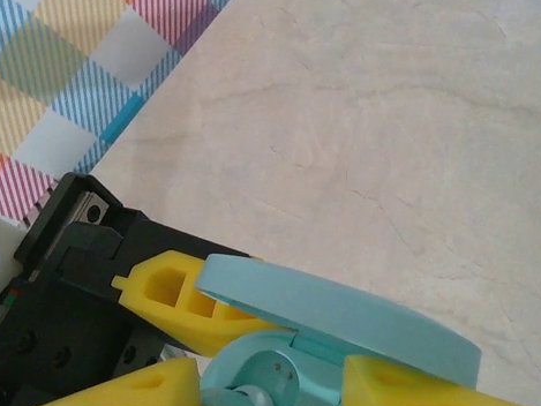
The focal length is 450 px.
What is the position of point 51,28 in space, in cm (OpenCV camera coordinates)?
(-27.1, -21.6, 55.4)

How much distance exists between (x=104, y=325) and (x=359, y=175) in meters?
0.313

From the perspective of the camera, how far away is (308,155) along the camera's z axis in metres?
0.461

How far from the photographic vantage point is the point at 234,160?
507 mm

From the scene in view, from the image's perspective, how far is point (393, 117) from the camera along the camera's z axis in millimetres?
429

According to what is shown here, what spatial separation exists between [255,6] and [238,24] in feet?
0.105

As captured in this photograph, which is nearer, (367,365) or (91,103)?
(367,365)

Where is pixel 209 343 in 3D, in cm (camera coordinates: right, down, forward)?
(-1.8, 4.1, 13.1)

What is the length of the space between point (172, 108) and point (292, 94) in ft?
0.587

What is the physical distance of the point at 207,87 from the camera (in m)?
0.575

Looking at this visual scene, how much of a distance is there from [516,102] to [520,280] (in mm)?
150

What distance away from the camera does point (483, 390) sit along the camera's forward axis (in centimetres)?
31.5

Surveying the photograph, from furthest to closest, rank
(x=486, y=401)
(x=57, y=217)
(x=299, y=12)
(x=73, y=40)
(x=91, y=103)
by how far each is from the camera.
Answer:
(x=91, y=103)
(x=73, y=40)
(x=299, y=12)
(x=57, y=217)
(x=486, y=401)

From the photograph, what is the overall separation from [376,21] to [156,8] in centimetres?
31.5

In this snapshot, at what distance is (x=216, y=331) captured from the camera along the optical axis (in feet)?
0.401

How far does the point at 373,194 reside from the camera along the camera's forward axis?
0.410m

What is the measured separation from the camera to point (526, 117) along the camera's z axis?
1.210 feet

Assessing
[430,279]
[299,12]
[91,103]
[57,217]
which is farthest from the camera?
[91,103]

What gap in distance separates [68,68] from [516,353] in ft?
1.940

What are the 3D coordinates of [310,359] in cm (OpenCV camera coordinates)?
(0.9, 3.7, 10.6)

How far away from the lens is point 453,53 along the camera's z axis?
423mm

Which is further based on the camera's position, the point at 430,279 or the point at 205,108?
the point at 205,108

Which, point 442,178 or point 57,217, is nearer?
point 57,217
